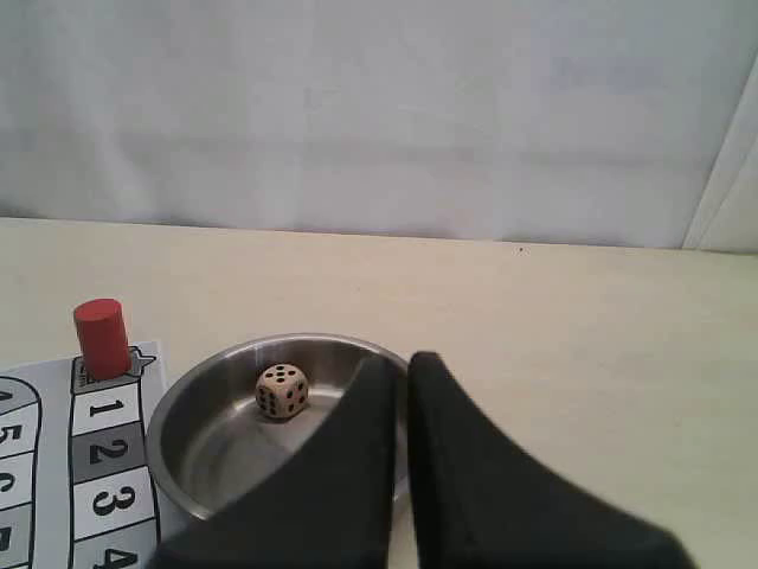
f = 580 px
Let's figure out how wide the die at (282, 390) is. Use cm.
Best guess: 4.1 cm.
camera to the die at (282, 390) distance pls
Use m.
Approximately 0.416 m.
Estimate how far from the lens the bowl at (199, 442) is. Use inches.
Depth: 15.5 in.
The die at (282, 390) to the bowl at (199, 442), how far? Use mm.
Best guess: 64 mm.
